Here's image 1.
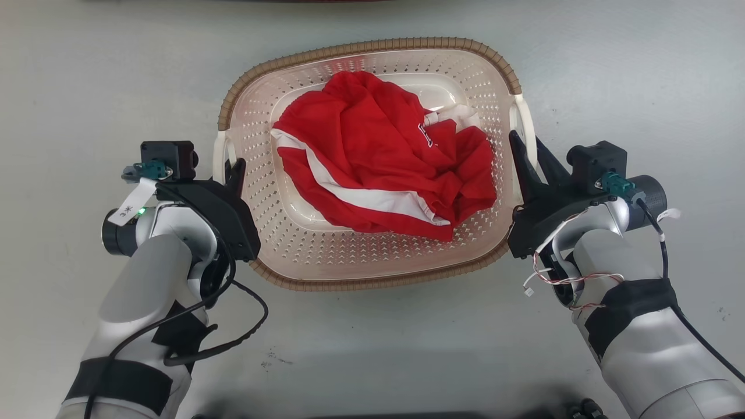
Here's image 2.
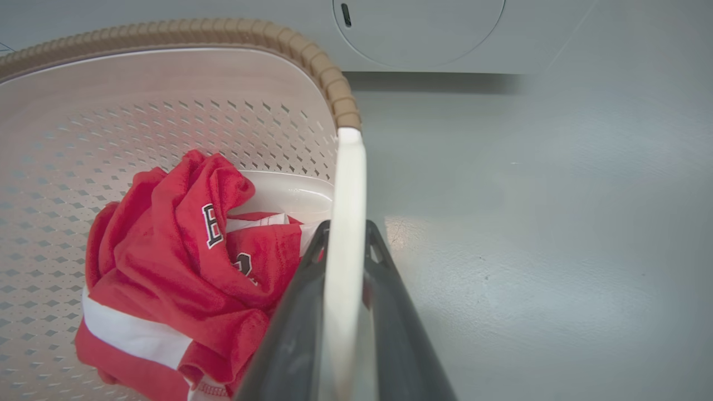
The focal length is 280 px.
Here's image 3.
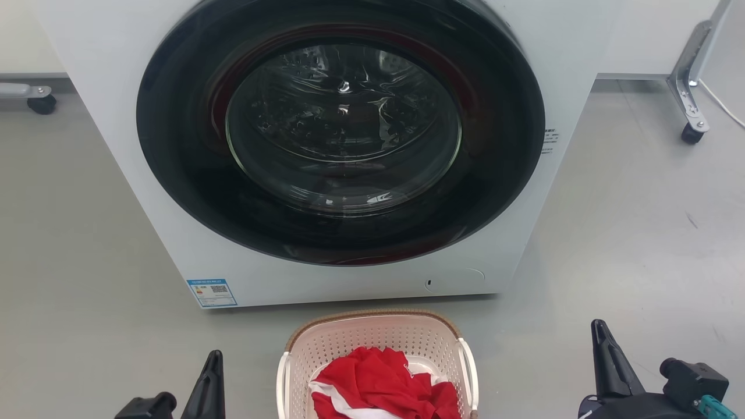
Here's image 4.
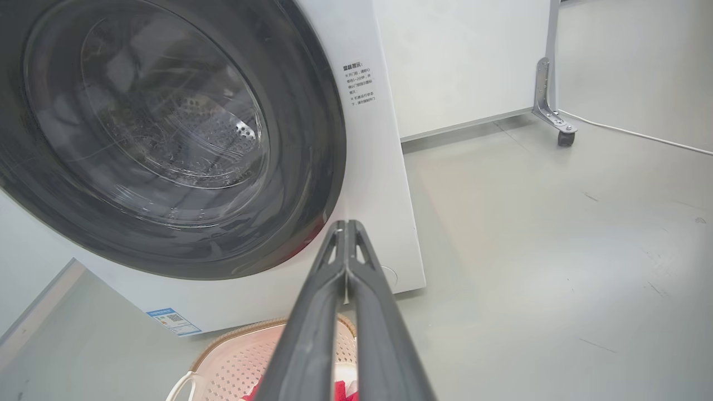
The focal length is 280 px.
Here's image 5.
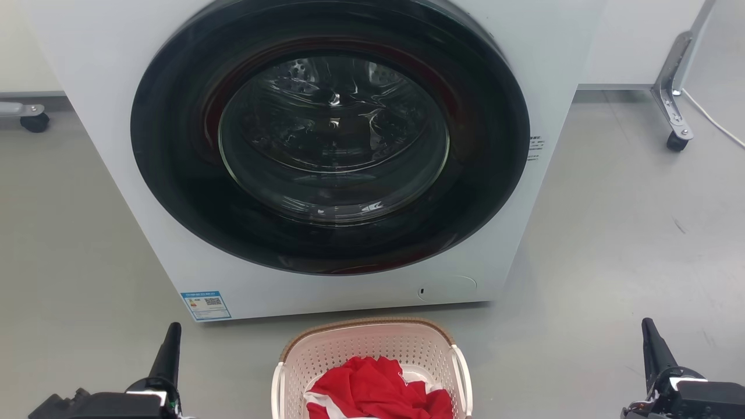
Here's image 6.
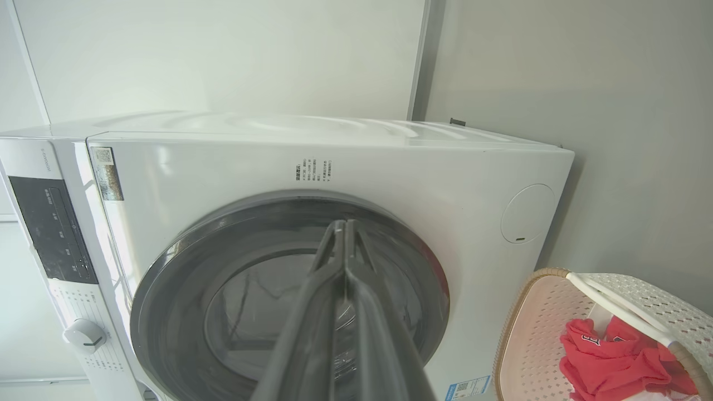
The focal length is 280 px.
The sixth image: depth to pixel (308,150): 27.7 cm
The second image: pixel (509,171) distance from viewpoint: 24.0 cm
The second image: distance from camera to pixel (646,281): 20.2 cm
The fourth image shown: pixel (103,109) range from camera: 36.0 cm
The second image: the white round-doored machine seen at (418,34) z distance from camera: 20.1 cm
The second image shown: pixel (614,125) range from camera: 23.5 cm
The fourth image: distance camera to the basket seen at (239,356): 47.3 cm
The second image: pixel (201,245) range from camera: 15.7 cm
